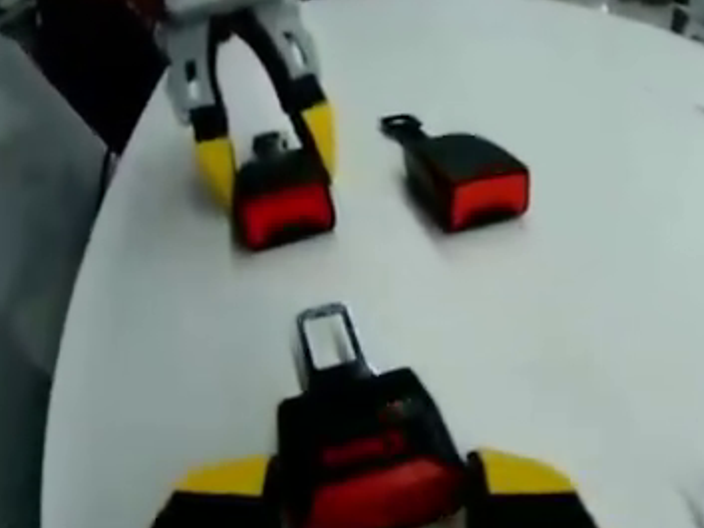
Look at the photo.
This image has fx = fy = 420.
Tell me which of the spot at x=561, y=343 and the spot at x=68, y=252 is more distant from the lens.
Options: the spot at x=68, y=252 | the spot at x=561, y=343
the spot at x=68, y=252

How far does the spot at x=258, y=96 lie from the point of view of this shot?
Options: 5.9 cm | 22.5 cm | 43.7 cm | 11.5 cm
43.7 cm

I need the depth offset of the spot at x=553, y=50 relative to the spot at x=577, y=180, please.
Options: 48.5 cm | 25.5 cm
25.5 cm

